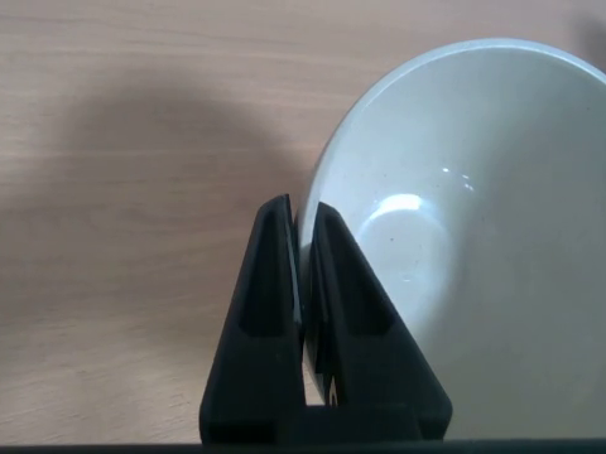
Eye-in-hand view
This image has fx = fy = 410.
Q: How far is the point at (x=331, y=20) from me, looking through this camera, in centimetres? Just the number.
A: 31.5
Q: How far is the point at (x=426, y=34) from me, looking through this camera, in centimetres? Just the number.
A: 35.8
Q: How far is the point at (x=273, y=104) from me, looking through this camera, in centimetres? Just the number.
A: 26.6
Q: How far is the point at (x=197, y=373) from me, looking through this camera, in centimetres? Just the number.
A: 19.2
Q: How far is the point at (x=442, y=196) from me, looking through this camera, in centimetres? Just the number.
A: 19.3
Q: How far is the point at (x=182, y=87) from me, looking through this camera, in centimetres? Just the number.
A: 24.3
